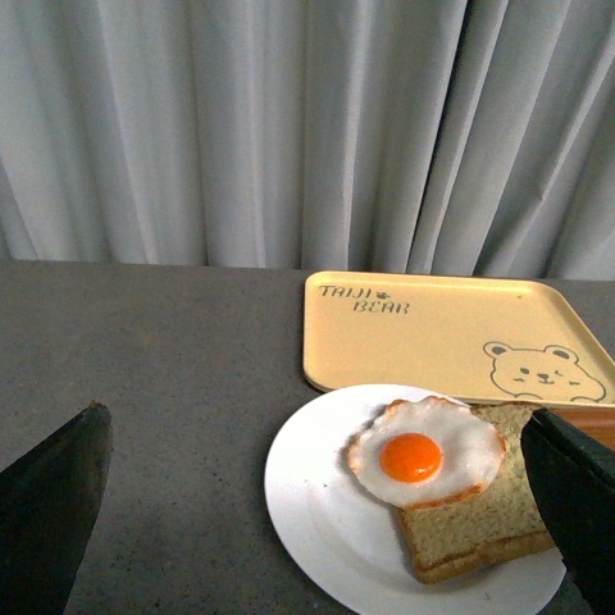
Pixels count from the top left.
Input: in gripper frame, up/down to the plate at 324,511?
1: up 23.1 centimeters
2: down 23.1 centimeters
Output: 2
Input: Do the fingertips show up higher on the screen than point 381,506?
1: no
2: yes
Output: 2
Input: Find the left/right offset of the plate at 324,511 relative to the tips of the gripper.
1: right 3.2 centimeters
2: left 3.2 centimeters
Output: 1
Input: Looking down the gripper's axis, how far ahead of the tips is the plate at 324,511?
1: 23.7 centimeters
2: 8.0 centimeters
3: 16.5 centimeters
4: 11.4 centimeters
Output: 3
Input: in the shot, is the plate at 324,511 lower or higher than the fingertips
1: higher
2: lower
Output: 2
